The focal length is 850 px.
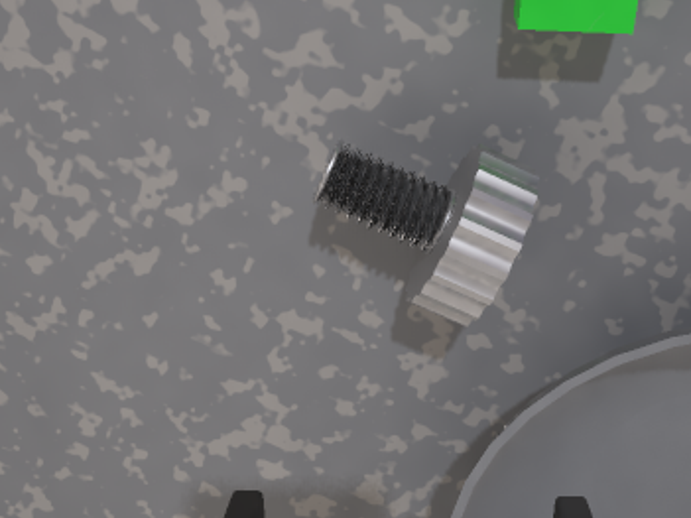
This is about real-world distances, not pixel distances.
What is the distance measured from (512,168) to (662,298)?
0.077m

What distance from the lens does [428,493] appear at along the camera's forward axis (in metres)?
0.307

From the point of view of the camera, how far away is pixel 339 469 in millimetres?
307

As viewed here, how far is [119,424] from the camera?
310 millimetres

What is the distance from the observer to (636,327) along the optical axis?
0.878 ft

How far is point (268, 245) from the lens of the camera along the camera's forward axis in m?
0.270

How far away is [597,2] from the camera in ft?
0.678

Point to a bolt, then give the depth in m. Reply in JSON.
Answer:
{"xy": [441, 221], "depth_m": 0.225}

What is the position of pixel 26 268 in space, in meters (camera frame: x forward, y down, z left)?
(0.285, 0.003, 0.106)

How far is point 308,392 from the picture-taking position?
0.294 meters

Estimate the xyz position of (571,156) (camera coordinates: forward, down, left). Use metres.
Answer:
(0.245, -0.030, -0.066)

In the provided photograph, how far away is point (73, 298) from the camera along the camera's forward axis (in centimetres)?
28.8

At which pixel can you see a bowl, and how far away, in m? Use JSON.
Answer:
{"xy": [690, 479], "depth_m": 0.286}
